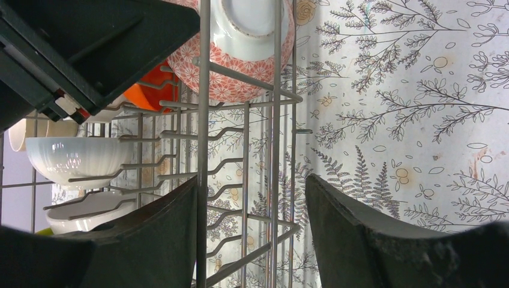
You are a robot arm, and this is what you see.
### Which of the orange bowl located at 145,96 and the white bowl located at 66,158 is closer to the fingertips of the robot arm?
orange bowl

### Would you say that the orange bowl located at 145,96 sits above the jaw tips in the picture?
yes

